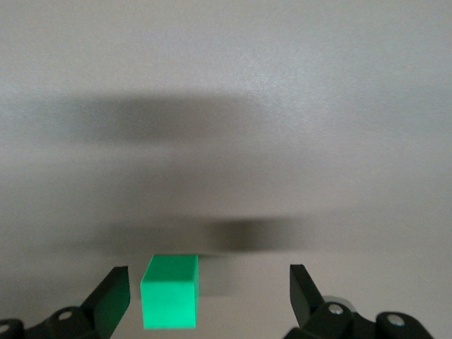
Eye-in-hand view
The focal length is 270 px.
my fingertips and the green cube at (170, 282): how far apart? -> 2.7 centimeters
